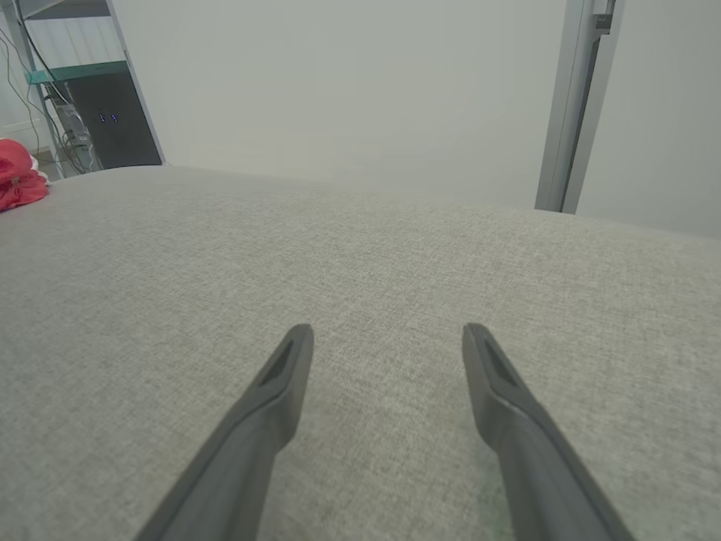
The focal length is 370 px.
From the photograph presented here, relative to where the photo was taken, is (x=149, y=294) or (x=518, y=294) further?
(x=149, y=294)

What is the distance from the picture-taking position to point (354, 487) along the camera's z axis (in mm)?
85

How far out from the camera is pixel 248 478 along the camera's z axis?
0.062 m

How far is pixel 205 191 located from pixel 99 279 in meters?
0.152

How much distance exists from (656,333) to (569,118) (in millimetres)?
466

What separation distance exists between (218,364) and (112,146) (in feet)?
7.461

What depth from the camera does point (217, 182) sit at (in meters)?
0.365

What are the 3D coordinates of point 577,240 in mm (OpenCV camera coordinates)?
(117, -16, 195)

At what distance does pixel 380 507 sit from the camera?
0.263ft

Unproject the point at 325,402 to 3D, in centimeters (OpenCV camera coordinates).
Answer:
(-1.1, 4.0, 10.9)

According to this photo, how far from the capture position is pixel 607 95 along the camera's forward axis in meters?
0.445

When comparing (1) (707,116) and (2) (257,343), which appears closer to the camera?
(2) (257,343)

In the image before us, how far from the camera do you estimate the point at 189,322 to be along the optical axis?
152 mm

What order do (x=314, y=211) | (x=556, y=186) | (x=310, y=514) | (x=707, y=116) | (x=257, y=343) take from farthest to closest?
(x=556, y=186) → (x=707, y=116) → (x=314, y=211) → (x=257, y=343) → (x=310, y=514)

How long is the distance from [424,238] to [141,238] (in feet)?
0.573

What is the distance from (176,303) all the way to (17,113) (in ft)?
10.243

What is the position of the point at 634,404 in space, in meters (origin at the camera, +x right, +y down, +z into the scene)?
(0.077, 0.038, 0.097)

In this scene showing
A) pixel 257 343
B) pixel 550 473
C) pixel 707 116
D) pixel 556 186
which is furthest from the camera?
pixel 556 186

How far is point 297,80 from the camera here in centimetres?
70.8

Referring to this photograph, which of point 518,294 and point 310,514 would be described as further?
point 518,294

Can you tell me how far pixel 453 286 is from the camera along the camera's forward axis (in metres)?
0.159

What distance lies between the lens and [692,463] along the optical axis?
8.0cm

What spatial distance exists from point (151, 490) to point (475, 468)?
0.267 feet
